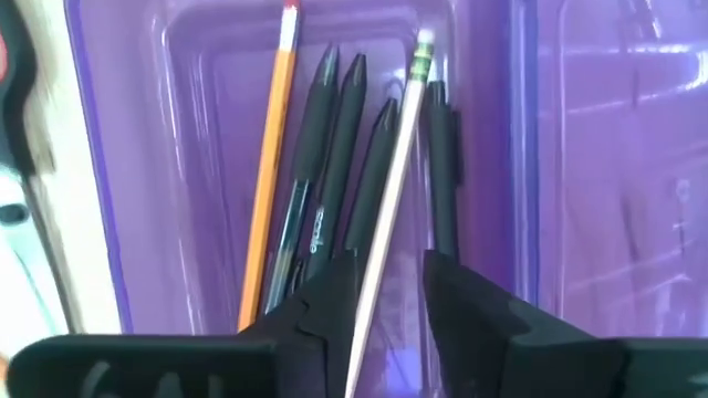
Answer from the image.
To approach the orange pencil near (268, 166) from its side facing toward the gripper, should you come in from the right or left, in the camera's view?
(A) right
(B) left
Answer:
(A) right
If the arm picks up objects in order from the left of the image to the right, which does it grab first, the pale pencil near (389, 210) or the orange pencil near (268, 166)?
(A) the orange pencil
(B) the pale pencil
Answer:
(A) the orange pencil
